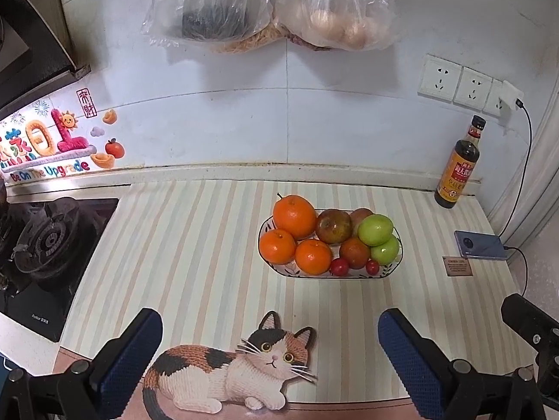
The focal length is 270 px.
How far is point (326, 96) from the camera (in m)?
0.47
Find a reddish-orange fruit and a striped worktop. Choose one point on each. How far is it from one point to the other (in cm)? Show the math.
Reddish-orange fruit: pixel (354, 252), depth ≈ 43.6 cm
Striped worktop: pixel (198, 267), depth ≈ 49.4 cm
Offset in the image plane ≈ 28.4 cm
Depth offset = 49.4 - 43.6 = 5.8 cm
Straight-line distance = sqrt(offset in the image plane^2 + depth offset^2) = sqrt(28.4^2 + 5.8^2) = 29.0 cm
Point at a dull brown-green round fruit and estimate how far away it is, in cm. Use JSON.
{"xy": [335, 225], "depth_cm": 44.1}
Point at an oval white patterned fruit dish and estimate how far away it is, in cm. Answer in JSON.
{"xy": [386, 270], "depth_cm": 44.8}
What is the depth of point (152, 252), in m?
0.52
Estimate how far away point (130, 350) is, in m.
0.08
